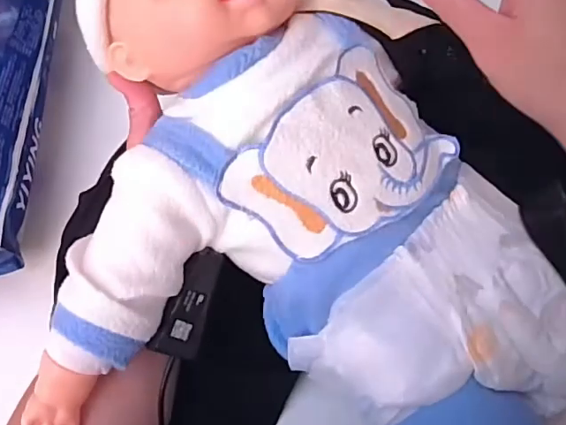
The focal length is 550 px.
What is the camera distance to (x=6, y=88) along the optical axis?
0.384m

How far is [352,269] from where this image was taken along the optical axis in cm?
30.0

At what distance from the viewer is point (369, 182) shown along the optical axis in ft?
0.972

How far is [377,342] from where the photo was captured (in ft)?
0.988

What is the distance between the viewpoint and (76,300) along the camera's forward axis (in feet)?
0.892

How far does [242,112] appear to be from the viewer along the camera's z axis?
292 mm

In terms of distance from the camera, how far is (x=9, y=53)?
0.393 meters
